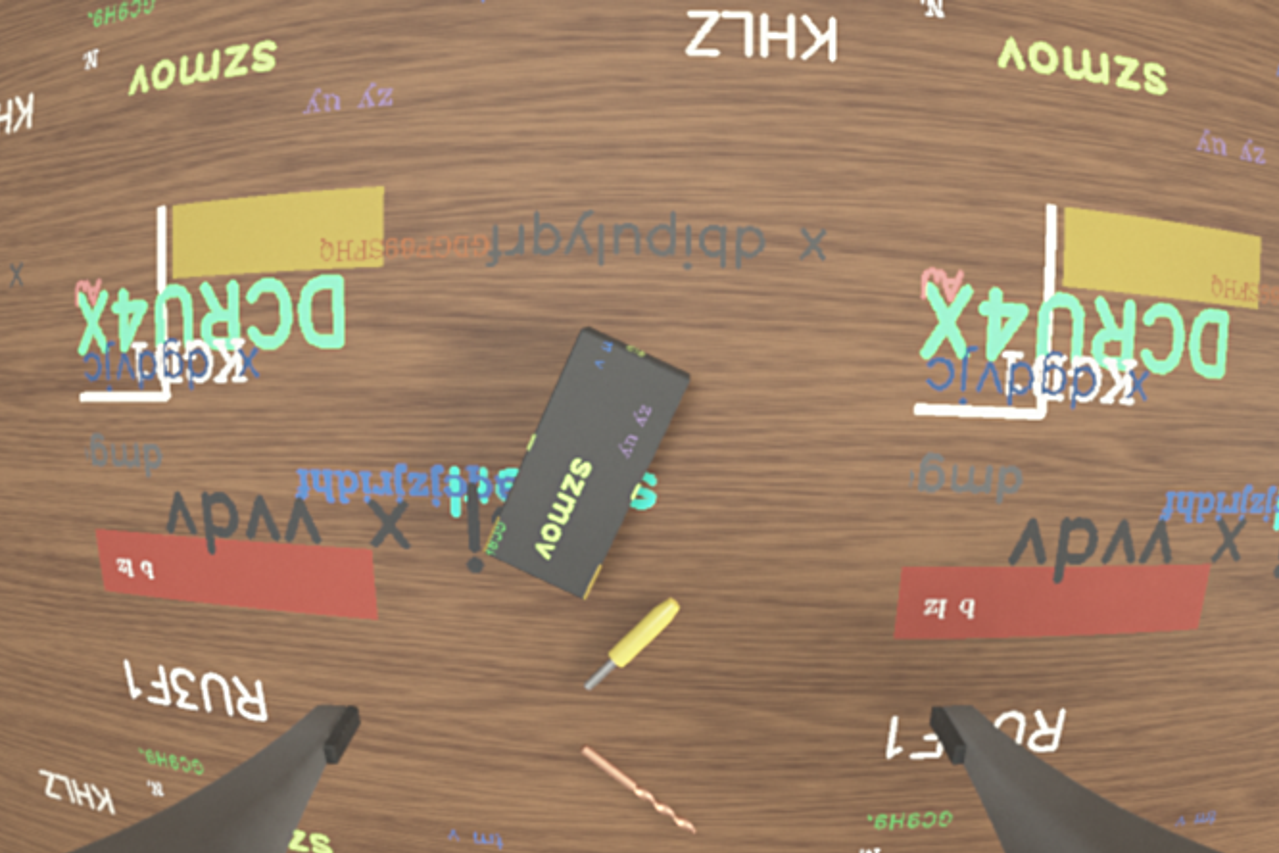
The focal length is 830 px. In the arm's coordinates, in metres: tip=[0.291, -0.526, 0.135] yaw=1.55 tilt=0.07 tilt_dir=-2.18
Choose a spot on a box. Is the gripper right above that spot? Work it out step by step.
Box: pixel (586, 462)
Spot straight below the gripper: (670, 495)
Error right in the image: about -0.028 m
Error up in the image: about 0.016 m
Image right, in the arm's axes = (cos(yaw), sin(yaw)) = (cos(1.55), sin(1.55)) = (0.021, 1.000)
Image up, in the arm's axes = (-sin(yaw), cos(yaw)) = (-1.000, 0.021)
Move = error right * image right + error up * image up = -0.028 * (0.021, 1.000) + 0.016 * (-1.000, 0.021) = (-0.017, -0.028) m
Target = tip + move = (0.291, -0.526) + (-0.017, -0.028) = (0.274, -0.554) m
Length of the move = sqrt((-0.017)^2 + (-0.028)^2) = 0.033 m
Lined up (within 0.02 m)? 0.033 >= 0.02, so no
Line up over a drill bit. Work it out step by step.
Drill bit: pixel (634, 786)
Spot straight below the gripper: (670, 495)
Error right in the image: about -0.013 m
Error up in the image: about -0.127 m
Image right, in the arm's axes = (cos(yaw), sin(yaw)) = (cos(1.55), sin(1.55)) = (0.021, 1.000)
Image up, in the arm's axes = (-sin(yaw), cos(yaw)) = (-1.000, 0.021)
Move = error right * image right + error up * image up = -0.013 * (0.021, 1.000) + (-0.127) * (-1.000, 0.021) = (0.127, -0.016) m
Target = tip + move = (0.291, -0.526) + (0.127, -0.016) = (0.418, -0.542) m
Length of the move = sqrt(0.127^2 + (-0.016)^2) = 0.128 m
Lined up before moving (within 0.02 m)? 0.128 >= 0.02, so no
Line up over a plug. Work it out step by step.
Plug: pixel (634, 640)
Spot straight below the gripper: (670, 495)
Error right in the image: about -0.013 m
Error up in the image: about -0.056 m
Image right, in the arm's axes = (cos(yaw), sin(yaw)) = (cos(1.55), sin(1.55)) = (0.021, 1.000)
Image up, in the arm's axes = (-sin(yaw), cos(yaw)) = (-1.000, 0.021)
Move = error right * image right + error up * image up = -0.013 * (0.021, 1.000) + (-0.056) * (-1.000, 0.021) = (0.056, -0.014) m
Target = tip + move = (0.291, -0.526) + (0.056, -0.014) = (0.347, -0.540) m
Length of the move = sqrt(0.056^2 + (-0.014)^2) = 0.058 m
Lined up before moving (within 0.02 m)? 0.058 >= 0.02, so no
